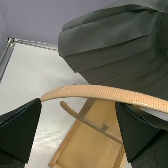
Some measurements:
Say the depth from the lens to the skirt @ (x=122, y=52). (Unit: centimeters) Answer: About 37.5 cm.
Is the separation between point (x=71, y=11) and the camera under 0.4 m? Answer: No.
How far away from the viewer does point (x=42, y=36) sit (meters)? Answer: About 0.706 m.
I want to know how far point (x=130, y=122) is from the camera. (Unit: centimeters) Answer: About 10.4 cm.
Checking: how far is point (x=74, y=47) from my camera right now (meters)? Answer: About 0.369 m.
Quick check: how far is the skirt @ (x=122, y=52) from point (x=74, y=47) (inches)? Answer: About 5.2 in.
